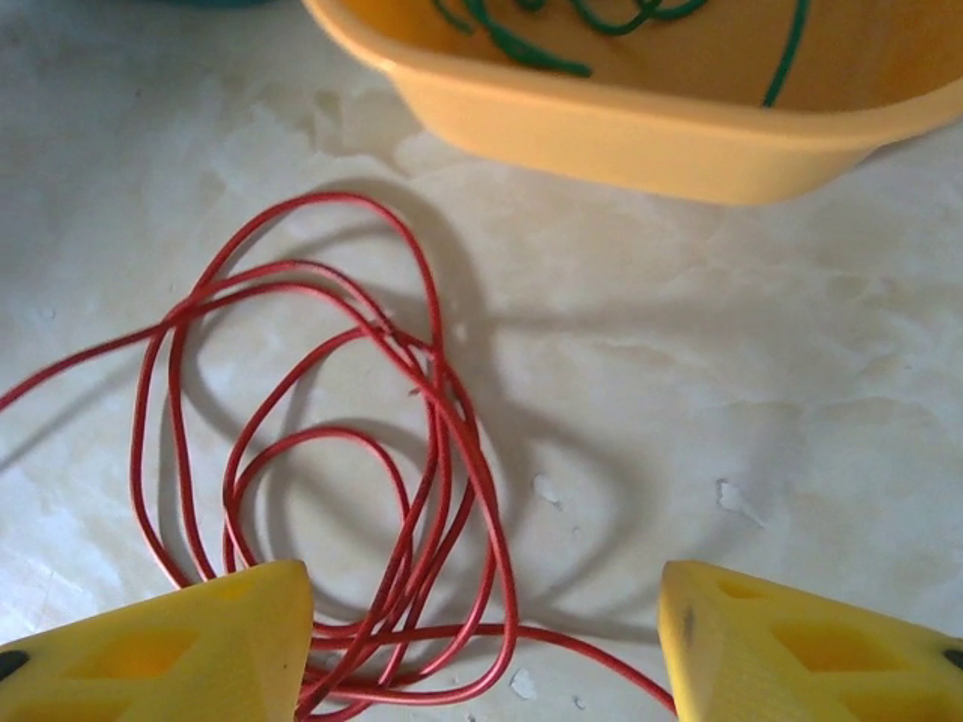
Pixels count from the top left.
[request] how far is the orange plastic tub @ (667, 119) in front of gripper along the direction its pointing
[centimeters] Format: JSON
[reply] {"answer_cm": 5.1}
[request] lateral offset of the orange plastic tub from the end effector's fingertips. [centimeters] Format: JSON Count right as positive.
[reply] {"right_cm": 3.4}
[request] Camera frame question: should the TCP go up or down to point at the orange plastic tub? Format: JSON
[reply] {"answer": "up"}
